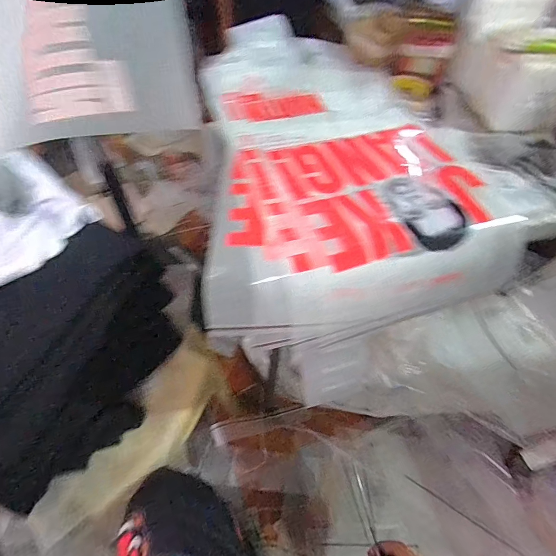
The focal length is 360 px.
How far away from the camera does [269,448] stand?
998 millimetres

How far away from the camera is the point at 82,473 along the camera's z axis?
0.575 m

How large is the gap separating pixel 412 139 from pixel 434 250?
9.39 inches

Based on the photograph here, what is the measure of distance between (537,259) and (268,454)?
79.1 cm

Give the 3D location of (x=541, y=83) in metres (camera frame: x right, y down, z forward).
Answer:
(0.422, -0.311, 0.582)

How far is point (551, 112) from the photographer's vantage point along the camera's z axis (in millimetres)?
608

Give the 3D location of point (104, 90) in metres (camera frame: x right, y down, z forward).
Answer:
(-0.157, -0.170, 0.330)

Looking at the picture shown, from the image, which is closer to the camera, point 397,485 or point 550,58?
point 550,58

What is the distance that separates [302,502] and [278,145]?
865mm

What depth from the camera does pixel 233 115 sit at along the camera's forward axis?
63.2cm

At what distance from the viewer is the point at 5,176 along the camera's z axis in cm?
57.6

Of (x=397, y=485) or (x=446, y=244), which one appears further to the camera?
(x=397, y=485)

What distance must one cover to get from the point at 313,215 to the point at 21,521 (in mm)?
599

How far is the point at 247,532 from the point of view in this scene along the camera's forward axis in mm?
874

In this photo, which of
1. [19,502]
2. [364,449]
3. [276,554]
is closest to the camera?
[19,502]

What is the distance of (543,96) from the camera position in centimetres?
59.5

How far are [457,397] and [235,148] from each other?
602 millimetres

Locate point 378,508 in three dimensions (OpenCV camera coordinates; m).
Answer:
(0.254, 0.581, 0.917)

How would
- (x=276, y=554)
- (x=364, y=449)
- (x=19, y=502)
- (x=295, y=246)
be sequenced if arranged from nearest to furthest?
(x=295, y=246)
(x=19, y=502)
(x=276, y=554)
(x=364, y=449)

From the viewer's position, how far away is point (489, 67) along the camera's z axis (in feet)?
2.141

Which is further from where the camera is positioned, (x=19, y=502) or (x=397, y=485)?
(x=397, y=485)

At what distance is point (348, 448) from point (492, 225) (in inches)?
29.15

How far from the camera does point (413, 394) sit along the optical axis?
2.528ft
